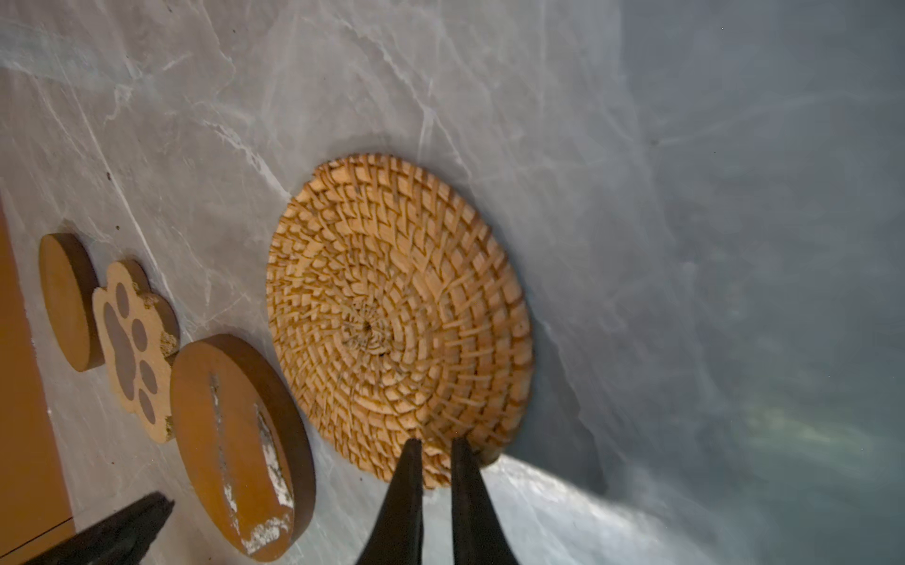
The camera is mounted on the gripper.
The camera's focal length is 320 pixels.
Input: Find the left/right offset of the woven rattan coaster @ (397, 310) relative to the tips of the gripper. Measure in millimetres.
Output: 13 mm left
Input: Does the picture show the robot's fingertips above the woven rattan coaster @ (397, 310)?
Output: no
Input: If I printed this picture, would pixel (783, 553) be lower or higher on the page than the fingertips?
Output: lower
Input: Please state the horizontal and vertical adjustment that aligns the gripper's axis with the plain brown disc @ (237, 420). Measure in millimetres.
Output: 94 mm left, 37 mm down
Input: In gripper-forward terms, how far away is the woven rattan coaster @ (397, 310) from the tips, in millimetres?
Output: 25 mm
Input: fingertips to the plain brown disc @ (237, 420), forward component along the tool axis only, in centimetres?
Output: 4.3 cm
